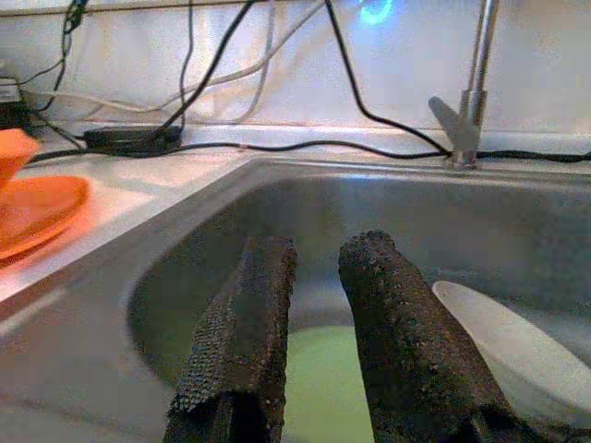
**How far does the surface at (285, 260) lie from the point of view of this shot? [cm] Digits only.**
8.7

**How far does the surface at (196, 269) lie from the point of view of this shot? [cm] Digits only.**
29.3

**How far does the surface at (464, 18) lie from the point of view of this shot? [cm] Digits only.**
43.9

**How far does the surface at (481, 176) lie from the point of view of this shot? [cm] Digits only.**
41.6

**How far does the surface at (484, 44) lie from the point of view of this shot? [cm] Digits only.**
39.4

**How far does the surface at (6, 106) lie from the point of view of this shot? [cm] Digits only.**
57.9

